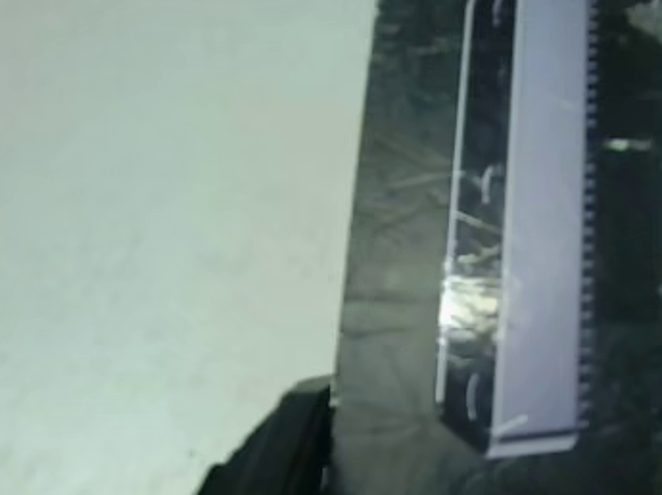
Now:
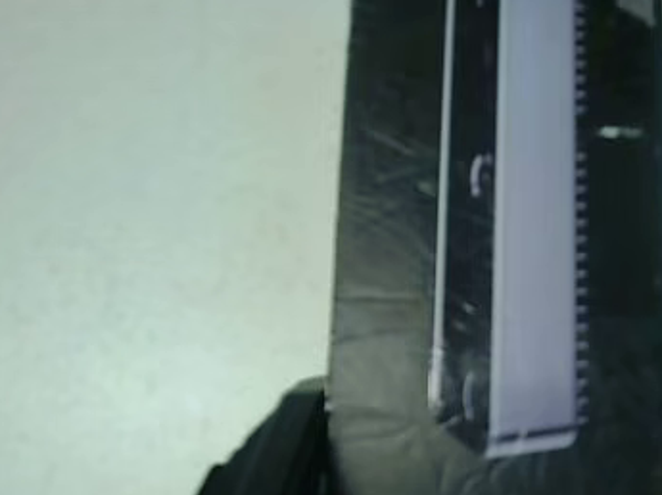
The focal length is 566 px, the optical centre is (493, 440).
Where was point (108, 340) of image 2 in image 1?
[143, 283]
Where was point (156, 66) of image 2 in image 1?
[241, 91]
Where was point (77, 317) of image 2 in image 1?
[119, 259]
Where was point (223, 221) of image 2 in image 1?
[273, 212]
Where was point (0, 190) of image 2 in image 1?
[77, 149]
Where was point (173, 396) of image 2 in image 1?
[192, 340]
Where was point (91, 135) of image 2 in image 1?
[171, 126]
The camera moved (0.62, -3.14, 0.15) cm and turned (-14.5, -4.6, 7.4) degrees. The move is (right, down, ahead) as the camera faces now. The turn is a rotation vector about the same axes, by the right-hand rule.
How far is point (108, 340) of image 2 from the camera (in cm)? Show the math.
Same point in image 1: (143, 283)
Lens distortion: small
Corrected for the turn = (143, 283) rotated by (14.5, 4.6, -7.4) degrees = (146, 175)
Shift in y = 175 - 340 = -165 px
Pixels from centre = 175 - 440 = -265 px
Depth = (focal length · move down - pixels from centre · move ahead) / shift = (566 · (-3.14) - (-265) · 0.15) / (-165) = (-1777.24 - (-39.75)) / (-165) = -1737.49 / (-165) = 10.5 cm
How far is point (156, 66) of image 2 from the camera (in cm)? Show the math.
Same point in image 1: (241, 91)
Lens distortion: small
Corrected for the turn = (241, 91) rotated by (14.5, 4.6, -7.4) degrees = (188, -85)
Shift in y = -85 - 66 = -151 px
Pixels from centre = -85 - 440 = -525 px
Depth = (focal length · move down - pixels from centre · move ahead) / shift = (566 · (-3.14) - (-525) · 0.15) / (-151) = (-1777.24 - (-78.75)) / (-151) = -1698.49 / (-151) = 11.2 cm
